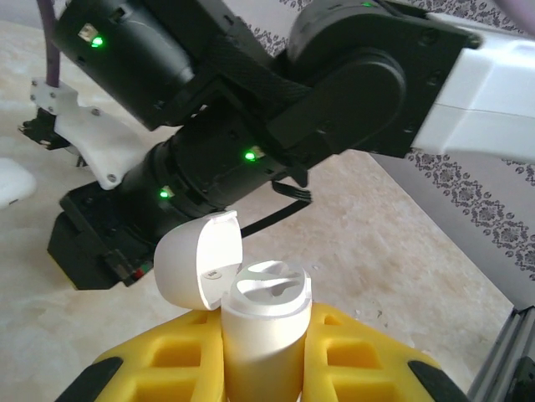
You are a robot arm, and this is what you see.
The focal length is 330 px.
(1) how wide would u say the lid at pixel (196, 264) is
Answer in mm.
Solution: 21 mm
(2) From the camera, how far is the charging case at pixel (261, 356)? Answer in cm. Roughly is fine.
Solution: 7 cm
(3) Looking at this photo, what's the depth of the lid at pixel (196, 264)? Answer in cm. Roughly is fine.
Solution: 7 cm
